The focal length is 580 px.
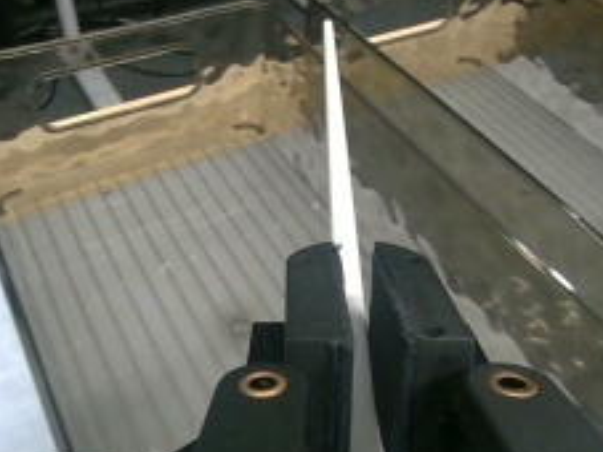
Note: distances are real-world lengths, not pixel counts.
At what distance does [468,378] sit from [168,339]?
192 millimetres

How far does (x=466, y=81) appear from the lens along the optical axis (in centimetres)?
40.5

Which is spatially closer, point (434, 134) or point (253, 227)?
point (434, 134)

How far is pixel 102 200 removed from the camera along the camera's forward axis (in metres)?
0.293

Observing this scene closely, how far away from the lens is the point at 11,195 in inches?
11.25

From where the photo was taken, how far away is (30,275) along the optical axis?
0.260 m

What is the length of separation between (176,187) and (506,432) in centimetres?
26.3

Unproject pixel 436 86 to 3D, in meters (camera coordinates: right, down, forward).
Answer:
(0.092, -0.095, 0.398)

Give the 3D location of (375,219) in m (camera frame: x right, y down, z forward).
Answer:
(0.034, -0.003, 0.269)

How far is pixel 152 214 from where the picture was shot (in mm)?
290

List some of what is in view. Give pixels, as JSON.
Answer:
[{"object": "thin white plastic chopstick", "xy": [341, 152]}]

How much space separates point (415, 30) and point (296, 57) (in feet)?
0.372

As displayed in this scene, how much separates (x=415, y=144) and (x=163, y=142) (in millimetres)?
147

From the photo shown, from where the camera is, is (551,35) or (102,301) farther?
(551,35)

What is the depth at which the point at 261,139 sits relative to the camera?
33.6 centimetres

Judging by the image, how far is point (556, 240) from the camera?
0.709 ft

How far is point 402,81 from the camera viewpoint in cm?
26.2

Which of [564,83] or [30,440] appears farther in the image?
[564,83]
